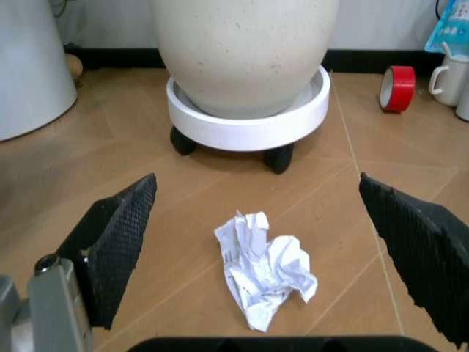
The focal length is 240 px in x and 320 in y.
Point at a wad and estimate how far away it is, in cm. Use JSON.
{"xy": [264, 273], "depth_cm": 33.0}
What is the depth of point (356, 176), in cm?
49.6
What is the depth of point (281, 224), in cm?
42.4
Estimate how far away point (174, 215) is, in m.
0.45
